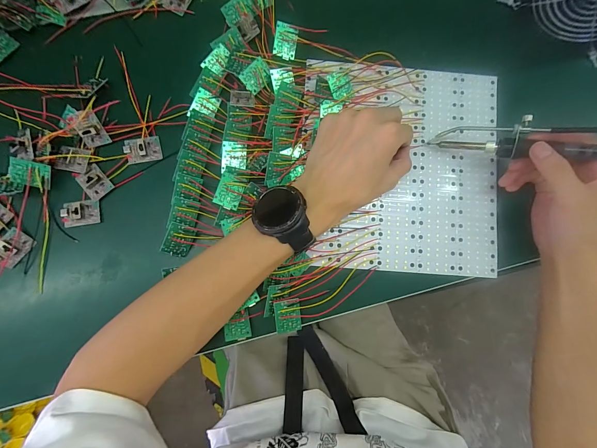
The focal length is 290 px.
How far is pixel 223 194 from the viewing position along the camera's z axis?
11.55 inches

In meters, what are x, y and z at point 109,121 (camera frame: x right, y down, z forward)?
(-0.208, -0.113, 0.318)

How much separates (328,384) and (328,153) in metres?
0.33

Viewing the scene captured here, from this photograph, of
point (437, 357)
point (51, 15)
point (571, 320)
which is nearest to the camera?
point (571, 320)

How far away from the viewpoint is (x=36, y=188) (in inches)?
11.76

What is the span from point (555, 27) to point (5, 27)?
63.4cm

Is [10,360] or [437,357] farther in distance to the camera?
[437,357]

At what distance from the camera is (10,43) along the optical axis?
1.065 ft

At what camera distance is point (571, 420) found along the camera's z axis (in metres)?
0.28

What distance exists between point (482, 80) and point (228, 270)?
1.200ft

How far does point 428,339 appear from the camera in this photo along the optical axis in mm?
1027

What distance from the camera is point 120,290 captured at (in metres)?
0.31

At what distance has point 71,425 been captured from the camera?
19.7 centimetres

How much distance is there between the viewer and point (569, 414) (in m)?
0.28

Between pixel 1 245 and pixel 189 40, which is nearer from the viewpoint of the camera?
pixel 1 245

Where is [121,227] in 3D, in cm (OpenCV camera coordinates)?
(-19.1, 0.4, 31.2)

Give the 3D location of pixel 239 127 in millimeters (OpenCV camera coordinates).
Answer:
(-63, -104, 312)

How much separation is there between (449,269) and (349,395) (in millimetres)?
228

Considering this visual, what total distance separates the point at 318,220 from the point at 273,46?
0.21 metres

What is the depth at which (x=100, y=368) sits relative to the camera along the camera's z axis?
23.4 centimetres

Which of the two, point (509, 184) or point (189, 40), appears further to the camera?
point (189, 40)

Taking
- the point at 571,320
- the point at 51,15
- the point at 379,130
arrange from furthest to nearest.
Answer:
the point at 51,15 → the point at 571,320 → the point at 379,130

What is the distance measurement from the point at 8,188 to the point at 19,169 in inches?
0.87
